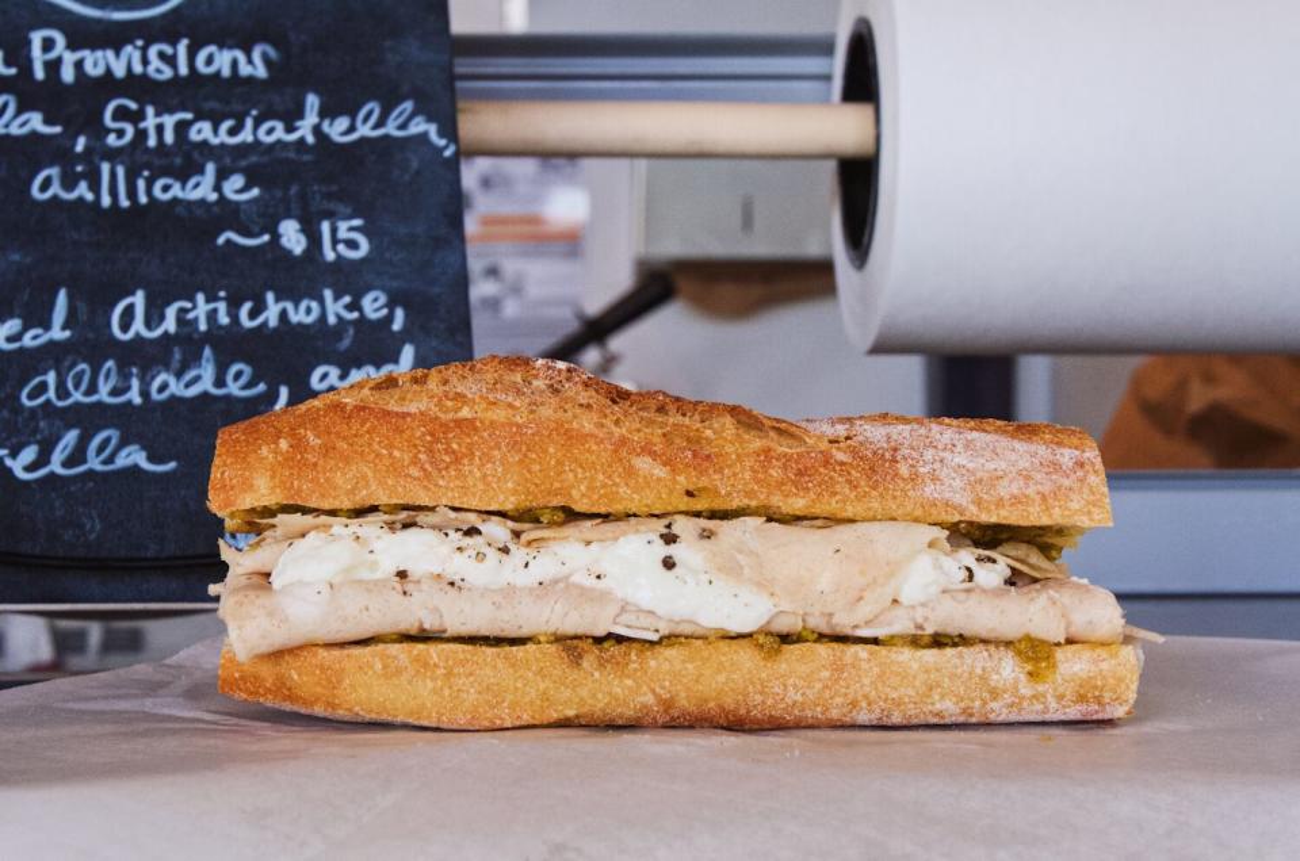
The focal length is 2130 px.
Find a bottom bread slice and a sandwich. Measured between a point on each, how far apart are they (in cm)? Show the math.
Bottom bread slice: at (687, 685), depth: about 47.9 cm
Sandwich: at (656, 561), depth: about 47.9 cm
Difference across the image: about 2.9 cm
Depth difference = 47.9 - 47.9 = 0.0 cm
Distance = sqrt(difference across the image^2 + depth difference^2) = sqrt(2.9^2 + 0.0^2) = 2.9 cm
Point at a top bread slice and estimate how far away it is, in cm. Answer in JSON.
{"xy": [642, 458], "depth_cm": 48.0}
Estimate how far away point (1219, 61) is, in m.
0.539
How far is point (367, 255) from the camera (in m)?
0.593
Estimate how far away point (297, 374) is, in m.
0.588
